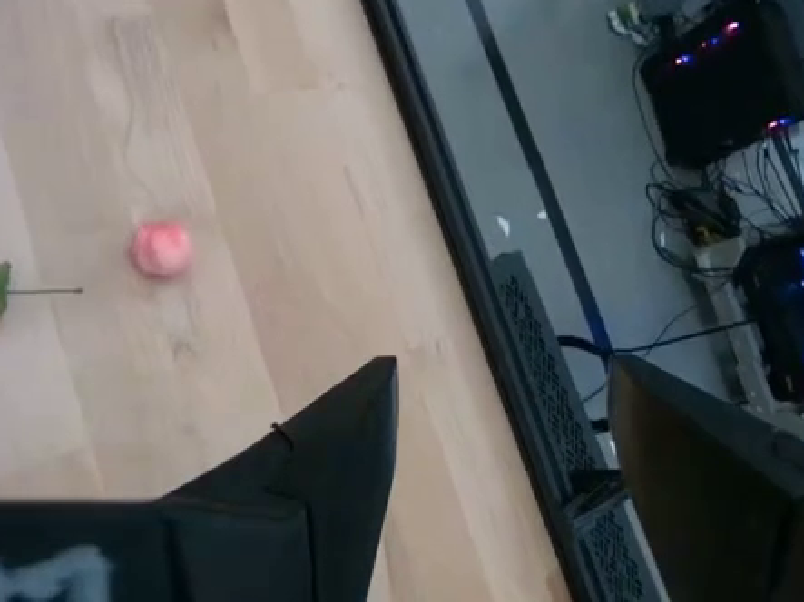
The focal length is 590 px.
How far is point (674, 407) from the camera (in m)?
0.081
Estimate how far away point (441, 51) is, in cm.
175.0
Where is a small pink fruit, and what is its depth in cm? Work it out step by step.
Location: (162, 245)
Opposite edges: (131, 249), (191, 249)
Apparent size = 191 − 131 = 60 px
True size ≈ 3.0 cm
Depth = focal length × true size / apparent size = 590 × 3.0 / 60 = 29.5 cm
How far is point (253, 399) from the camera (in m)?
0.331
